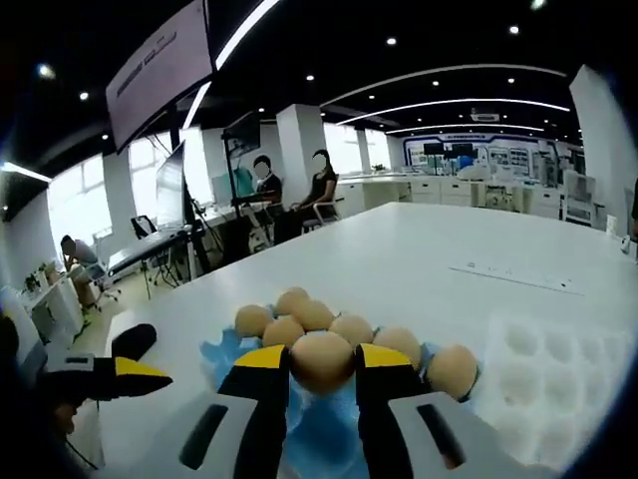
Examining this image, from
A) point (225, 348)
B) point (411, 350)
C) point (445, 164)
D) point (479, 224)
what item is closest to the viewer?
point (411, 350)

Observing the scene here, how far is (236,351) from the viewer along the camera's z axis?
7.42 inches

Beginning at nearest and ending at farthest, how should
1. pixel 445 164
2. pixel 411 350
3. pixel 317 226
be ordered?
pixel 411 350
pixel 317 226
pixel 445 164

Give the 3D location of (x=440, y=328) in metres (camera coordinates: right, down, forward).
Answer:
(0.138, 0.095, 0.206)

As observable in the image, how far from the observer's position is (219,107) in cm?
318.4

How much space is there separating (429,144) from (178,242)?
6056 millimetres

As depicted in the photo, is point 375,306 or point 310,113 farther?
point 310,113

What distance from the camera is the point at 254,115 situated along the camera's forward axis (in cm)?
135.2

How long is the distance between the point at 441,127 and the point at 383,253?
7.25m

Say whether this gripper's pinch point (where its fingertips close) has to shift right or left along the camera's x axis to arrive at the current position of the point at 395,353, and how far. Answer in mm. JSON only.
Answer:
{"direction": "right", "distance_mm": 25}

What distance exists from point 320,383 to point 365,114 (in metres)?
6.37

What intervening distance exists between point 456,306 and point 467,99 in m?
5.46

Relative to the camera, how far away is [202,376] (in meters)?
0.18

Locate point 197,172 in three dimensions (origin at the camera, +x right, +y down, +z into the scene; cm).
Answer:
(-264.3, -160.8, 370.2)

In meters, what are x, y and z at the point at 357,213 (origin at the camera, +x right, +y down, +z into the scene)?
(0.552, -0.546, 3.248)

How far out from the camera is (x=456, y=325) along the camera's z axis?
0.20 m

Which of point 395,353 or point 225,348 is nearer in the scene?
point 395,353

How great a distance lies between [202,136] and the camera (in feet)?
11.89

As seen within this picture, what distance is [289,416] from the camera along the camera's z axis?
115 mm

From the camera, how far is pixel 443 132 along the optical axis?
5288 mm

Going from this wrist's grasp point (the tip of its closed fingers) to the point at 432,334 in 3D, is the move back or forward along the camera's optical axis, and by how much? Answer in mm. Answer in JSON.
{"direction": "forward", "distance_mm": 73}

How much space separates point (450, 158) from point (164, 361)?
6086 millimetres

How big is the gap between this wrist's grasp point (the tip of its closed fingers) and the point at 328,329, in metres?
0.05

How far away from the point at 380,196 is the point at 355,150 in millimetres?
3349

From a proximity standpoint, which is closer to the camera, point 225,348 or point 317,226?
point 225,348

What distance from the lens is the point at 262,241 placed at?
2.15m

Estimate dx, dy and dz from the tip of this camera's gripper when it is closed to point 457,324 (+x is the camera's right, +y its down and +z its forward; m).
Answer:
(0.150, 0.037, 0.075)
